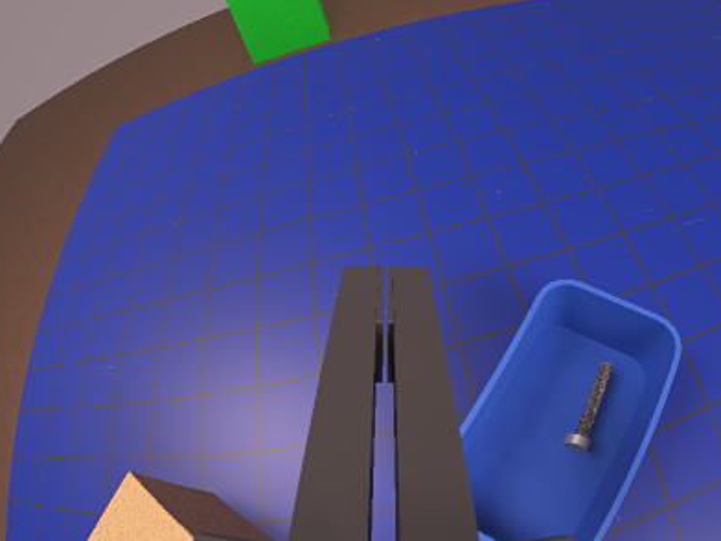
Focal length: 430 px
Question for the scene: gripper goes 1.8 inches ahead in its facing direction — is the bin seen at (552, 405) still beyond it?
A. No B. Yes
B
What's the planar correction from the current tool axis to the bin seen at (552, 405)?
A. right 4 inches, down 5 inches B. right 4 inches, up 5 inches C. left 4 inches, up 5 inches D. left 4 inches, down 5 inches
A
If the end effector should aim straight at the spot at pixel (480, 326), what in-plane move is needed?
A. left 3 inches, up 4 inches B. right 3 inches, up 4 inches C. left 3 inches, down 4 inches D. right 3 inches, down 4 inches
D
State the lateral offset of the bolt seen at (589, 413) with respect to the gripper tips.
A. left 5 inches B. right 5 inches
B
What is the remaining forward travel for the fingers to reach the bolt seen at (589, 413) in inches?
2 inches.
